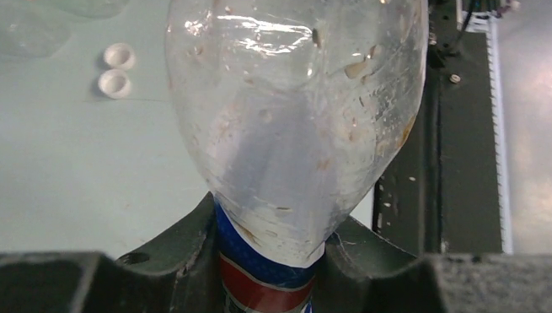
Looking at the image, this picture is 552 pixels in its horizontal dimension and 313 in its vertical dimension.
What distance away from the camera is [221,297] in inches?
3.81

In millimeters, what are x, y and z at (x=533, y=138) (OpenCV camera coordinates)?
(276, -19, 383)

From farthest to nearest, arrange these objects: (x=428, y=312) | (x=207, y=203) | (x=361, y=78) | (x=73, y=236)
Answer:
1. (x=73, y=236)
2. (x=207, y=203)
3. (x=361, y=78)
4. (x=428, y=312)

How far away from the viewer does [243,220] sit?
0.07m

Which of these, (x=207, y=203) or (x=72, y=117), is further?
(x=72, y=117)

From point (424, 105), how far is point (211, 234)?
1.178ft

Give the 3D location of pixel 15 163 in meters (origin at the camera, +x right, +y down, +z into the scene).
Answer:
(-0.273, 0.007, 0.377)

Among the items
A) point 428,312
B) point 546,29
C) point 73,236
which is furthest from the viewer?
point 546,29

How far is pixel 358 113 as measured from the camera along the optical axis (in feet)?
0.21

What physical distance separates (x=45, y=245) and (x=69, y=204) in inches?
1.66

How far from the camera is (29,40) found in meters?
0.42

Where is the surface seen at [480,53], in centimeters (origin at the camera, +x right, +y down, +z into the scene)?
(23.7, -11.9, 41.2)

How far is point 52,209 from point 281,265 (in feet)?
1.18

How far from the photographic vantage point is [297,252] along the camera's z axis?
0.08 metres

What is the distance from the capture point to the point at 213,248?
87 millimetres

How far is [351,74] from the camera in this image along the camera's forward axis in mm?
61

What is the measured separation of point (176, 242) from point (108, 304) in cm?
4.4

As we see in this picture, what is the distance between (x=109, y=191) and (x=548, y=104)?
48.2 centimetres

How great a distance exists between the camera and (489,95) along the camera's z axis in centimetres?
39.6

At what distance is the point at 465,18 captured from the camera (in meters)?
0.42

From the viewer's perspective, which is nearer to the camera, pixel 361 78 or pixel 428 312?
pixel 428 312

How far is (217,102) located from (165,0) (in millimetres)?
439

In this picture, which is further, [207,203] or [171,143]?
[171,143]
